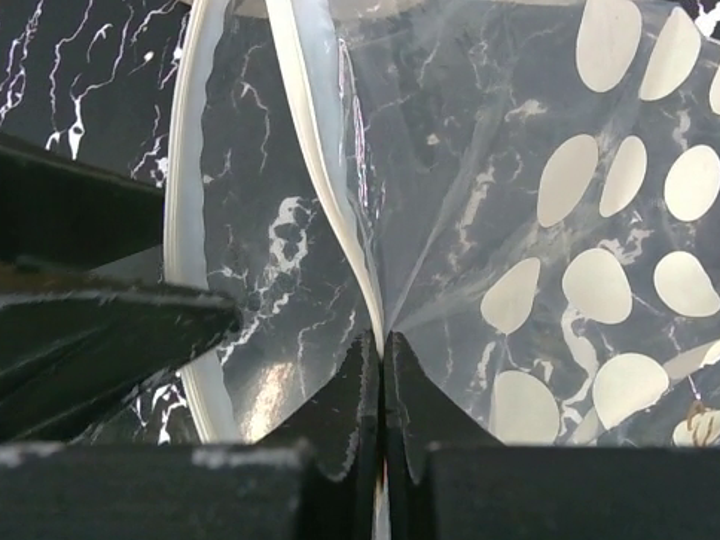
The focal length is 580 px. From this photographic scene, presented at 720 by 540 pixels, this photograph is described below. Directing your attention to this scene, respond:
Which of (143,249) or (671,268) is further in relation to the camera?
(671,268)

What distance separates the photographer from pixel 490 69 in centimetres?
31.5

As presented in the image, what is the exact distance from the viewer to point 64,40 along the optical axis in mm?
385

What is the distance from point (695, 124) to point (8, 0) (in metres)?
0.437

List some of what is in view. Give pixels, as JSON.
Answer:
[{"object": "clear zip-top bag", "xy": [576, 247]}]

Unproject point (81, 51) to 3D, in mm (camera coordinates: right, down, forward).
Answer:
(-179, -141, 381)

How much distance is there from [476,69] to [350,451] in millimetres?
282

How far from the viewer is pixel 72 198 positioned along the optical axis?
0.190 m

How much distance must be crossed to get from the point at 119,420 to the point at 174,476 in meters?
0.358

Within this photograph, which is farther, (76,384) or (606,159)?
(606,159)

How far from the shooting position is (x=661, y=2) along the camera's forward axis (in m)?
0.299

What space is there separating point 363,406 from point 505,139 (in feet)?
0.820

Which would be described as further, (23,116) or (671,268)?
(23,116)

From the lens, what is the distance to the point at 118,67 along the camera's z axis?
374mm

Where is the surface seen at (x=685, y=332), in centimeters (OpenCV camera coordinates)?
(16.7, 3.2, 29.0)

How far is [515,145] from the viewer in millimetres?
312

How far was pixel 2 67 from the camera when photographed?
39.4 cm

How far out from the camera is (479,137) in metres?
0.314
